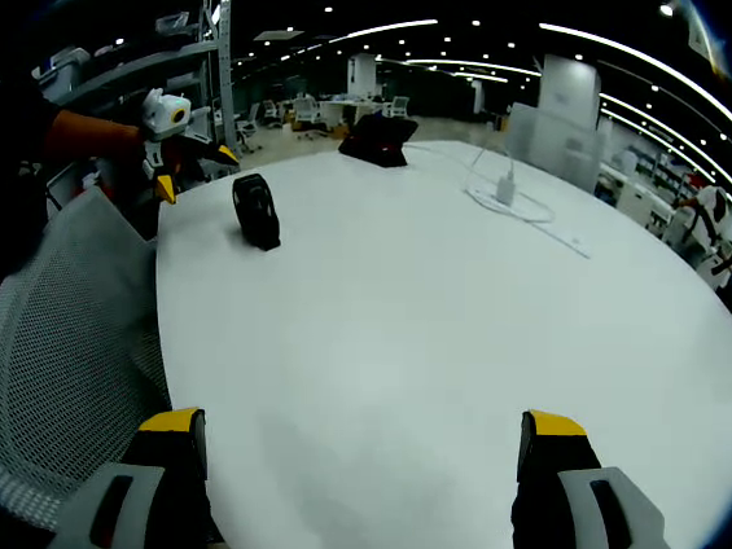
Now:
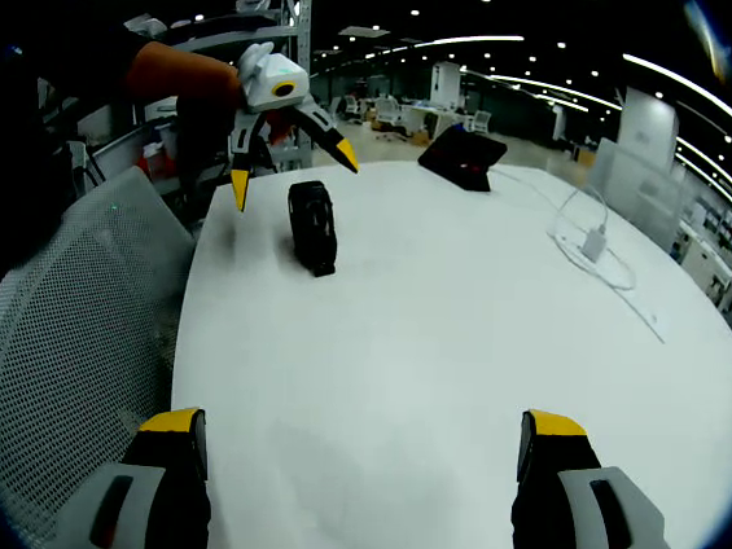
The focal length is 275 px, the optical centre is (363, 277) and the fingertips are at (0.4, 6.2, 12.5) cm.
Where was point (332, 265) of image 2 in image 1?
[277, 239]
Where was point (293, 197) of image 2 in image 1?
[237, 189]
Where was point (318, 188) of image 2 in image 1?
[257, 178]
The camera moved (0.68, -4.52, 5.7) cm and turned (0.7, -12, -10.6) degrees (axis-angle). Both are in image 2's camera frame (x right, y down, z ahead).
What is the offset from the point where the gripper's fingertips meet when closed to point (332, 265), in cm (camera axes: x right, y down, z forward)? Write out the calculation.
Match in image 1: (277, 239)
Lens distortion: small
Without the rotation = (277, 239) rotated by (-0.7, 12, 10.6) degrees = (345, 234)
Parallax in y = 234 - 265 = -31 px
Pixels from centre = 234 - 277 = -43 px
Depth = (focal length * move down - pixels from centre * move ahead) / parallax = (275 * (-4.52) - (-43) * 5.7) / (-31) = (-1243 - (-245.1)) / (-31) = -997.9 / (-31) = 32.2 cm
Right of the camera = (x - centre x) * depth / focal length = (332 - 363) * 32.2 / 275 = -3.6 cm
Down from the camera = (y - centre y) * depth / focal length = (265 - 277) * 32.2 / 275 = -1.4 cm
From the fingertips = (right, down, depth) - fingertips = (-3.6, -1.4, 32.2) - (0.4, 6.2, 12.5) = (-4.0, -7.6, 19.7) cm
Between the fingers? no
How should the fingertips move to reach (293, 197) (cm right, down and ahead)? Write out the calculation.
Match in image 1: (237, 189)
Lens distortion: too large to triangulate
Estimated depth ~ 30.8 cm
Right of the camera ~ -8.2 cm
Down from the camera ~ -9.4 cm
From the fingertips = (right, down, depth) - fingertips = (-8.2, -9.4, 30.8) - (0.4, 6.2, 12.5) = (-8.6, -15.6, 18.3) cm
Between the fingers? no
